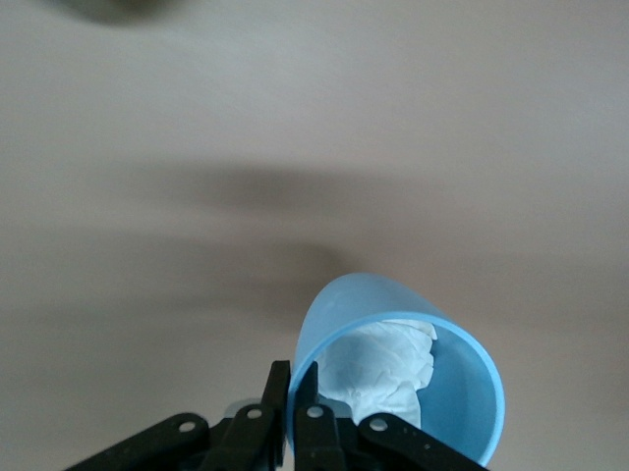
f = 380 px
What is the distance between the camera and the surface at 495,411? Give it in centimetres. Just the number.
14.8
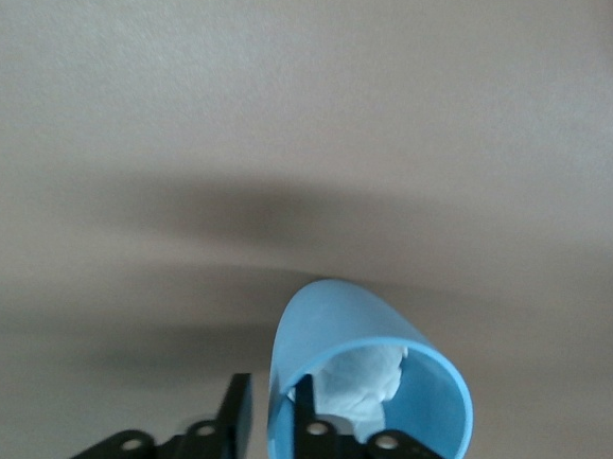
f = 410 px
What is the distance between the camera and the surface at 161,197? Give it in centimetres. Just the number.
21.9
